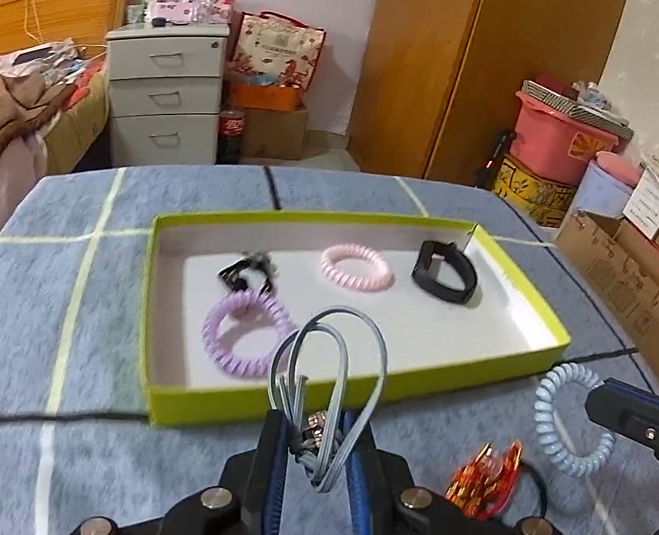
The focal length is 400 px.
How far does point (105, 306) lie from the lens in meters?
0.228

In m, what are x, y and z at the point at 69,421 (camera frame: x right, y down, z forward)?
(-0.133, 0.075, 0.161)

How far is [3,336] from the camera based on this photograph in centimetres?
18.6

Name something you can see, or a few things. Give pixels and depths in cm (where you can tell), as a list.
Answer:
- small black clip (246, 272): 28.1 cm
- grey-blue cord bracelet (330, 356)
- yellow-green tray (217, 404): 17.1 cm
- black band (445, 272)
- purple spiral tie (246, 333)
- pink spiral tie (357, 265)

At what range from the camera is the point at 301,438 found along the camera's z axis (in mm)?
113

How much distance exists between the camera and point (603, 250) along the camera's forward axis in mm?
662

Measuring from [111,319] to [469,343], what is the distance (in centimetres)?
24.3

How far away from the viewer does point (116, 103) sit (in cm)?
110.7

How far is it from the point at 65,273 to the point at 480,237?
13.60 inches

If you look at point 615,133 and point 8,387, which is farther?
point 615,133

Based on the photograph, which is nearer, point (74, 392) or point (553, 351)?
point (74, 392)

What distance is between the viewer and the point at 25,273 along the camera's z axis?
0.763 ft

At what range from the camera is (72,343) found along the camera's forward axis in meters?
0.199

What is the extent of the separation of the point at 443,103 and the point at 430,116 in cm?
6.9

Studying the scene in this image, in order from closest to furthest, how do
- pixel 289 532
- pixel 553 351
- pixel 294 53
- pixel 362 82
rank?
pixel 289 532 < pixel 553 351 < pixel 294 53 < pixel 362 82

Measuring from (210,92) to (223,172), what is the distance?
97.9 centimetres

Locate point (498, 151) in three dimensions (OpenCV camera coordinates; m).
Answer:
(0.515, -0.366, 1.110)

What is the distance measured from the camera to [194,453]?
168mm
